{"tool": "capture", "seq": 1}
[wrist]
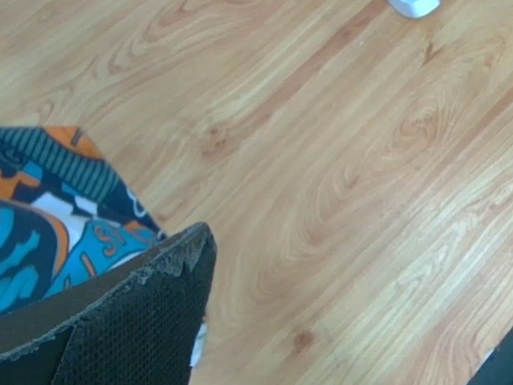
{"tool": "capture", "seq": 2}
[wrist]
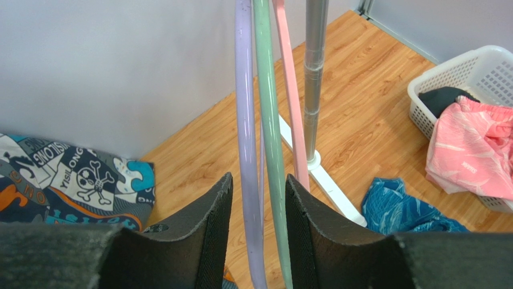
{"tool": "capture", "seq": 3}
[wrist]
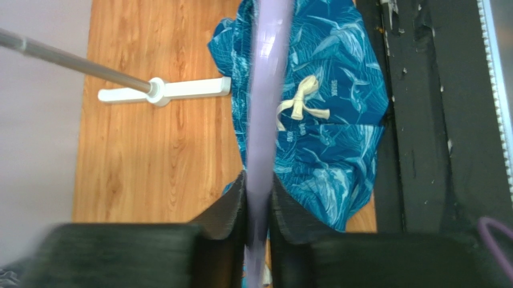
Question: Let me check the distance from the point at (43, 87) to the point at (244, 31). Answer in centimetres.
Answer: 54.5cm

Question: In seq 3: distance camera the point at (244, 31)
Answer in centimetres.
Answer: 40.2cm

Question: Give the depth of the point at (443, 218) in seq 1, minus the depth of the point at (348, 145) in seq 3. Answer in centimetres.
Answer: 16.0cm

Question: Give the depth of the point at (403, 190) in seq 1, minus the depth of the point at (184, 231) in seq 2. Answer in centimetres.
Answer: 45.1cm

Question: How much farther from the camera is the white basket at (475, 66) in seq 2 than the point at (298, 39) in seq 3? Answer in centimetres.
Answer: 21.7cm

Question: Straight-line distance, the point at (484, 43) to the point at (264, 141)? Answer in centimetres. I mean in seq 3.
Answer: 40.8cm

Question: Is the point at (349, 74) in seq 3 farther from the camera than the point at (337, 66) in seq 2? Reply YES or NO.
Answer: NO

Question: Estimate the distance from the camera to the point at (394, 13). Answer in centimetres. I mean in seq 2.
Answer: 79.8cm

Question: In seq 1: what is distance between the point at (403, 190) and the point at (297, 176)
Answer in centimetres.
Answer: 8.6cm

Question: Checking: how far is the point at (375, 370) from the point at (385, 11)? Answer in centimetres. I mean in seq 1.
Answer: 30.3cm

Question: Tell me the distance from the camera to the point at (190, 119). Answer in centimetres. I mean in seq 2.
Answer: 70.2cm

